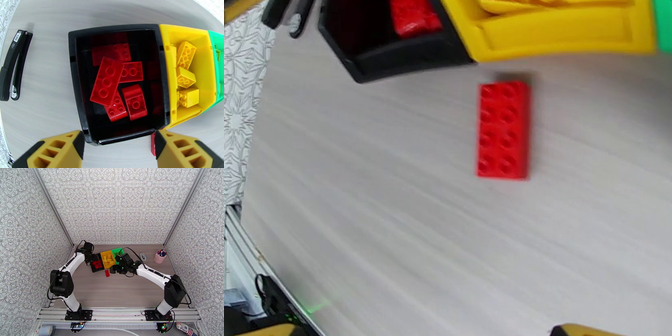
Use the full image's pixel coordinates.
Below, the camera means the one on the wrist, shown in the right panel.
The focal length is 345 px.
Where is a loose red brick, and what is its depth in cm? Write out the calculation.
Location: (505, 128)
Endpoints: (478, 125), (531, 127)
Span in the image = sqrt((531 - 478)^2 + (127 - 125)^2) = 53 px
Physical span: about 3.6 cm
Depth = focal length * physical span / span in the image = 345 * 3.6 / 53 = 23.4 cm
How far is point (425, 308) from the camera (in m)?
0.282
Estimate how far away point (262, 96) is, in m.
0.479
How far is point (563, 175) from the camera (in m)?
0.212
